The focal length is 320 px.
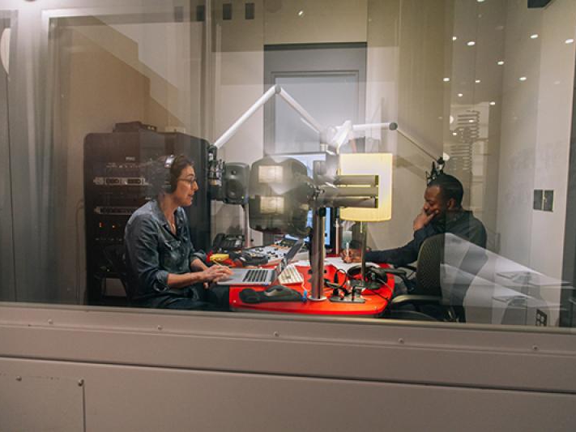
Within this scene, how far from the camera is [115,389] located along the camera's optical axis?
2.88ft

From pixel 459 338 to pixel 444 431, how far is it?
0.75 feet

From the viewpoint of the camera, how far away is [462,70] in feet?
5.58

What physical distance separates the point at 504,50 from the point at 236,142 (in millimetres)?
1428

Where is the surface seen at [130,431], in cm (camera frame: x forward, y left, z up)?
(88, 43, -59)

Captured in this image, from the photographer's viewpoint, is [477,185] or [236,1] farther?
[236,1]

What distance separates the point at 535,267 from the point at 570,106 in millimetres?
569

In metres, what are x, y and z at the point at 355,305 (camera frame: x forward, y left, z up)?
(1.30, -0.28, -0.37)

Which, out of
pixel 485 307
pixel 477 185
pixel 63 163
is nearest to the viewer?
pixel 485 307

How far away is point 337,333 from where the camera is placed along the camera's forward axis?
83 cm

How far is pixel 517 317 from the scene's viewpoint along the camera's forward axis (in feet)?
2.88

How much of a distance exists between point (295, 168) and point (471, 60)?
123cm

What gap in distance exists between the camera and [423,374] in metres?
0.78

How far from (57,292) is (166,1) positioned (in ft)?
4.08

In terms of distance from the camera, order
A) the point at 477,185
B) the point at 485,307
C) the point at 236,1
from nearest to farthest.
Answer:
the point at 485,307, the point at 477,185, the point at 236,1

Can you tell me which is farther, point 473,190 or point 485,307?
point 473,190

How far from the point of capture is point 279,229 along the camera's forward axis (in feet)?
3.75

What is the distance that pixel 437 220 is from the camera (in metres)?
1.56

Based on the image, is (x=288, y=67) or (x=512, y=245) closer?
(x=512, y=245)

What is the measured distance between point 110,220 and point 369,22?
74.7 inches

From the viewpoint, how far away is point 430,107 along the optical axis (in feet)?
6.22

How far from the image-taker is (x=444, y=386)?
0.77 meters

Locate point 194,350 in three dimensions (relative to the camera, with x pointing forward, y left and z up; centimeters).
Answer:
(86, 25, -36)
